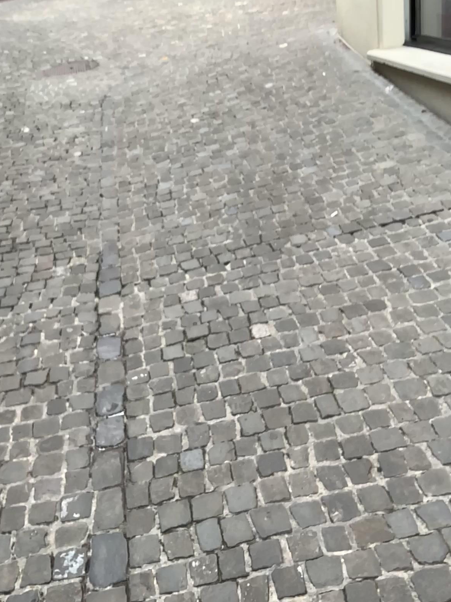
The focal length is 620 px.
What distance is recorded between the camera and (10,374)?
263 cm

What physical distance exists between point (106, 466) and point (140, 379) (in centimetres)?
45

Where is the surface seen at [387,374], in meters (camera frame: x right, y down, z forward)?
(0.60, 0.27, 2.30)

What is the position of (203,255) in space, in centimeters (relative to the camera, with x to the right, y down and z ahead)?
(-12, -24, 328)

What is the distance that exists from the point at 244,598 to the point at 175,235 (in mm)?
2240

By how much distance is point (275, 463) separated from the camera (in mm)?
2042

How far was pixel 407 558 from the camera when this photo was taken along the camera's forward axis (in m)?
1.70

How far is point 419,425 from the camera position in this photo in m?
2.07

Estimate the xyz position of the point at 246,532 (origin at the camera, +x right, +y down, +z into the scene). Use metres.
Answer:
(0.06, 0.68, 1.84)

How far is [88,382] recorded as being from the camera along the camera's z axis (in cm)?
253

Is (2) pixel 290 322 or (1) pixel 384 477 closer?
(1) pixel 384 477

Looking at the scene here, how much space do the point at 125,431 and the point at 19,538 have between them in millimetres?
517

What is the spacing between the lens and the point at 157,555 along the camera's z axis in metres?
1.82

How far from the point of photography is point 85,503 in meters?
2.01

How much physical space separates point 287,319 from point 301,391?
1.51 ft

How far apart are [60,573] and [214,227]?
85.4 inches

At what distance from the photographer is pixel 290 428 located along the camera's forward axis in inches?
85.0

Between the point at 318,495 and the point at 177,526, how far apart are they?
1.44 feet

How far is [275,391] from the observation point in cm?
233
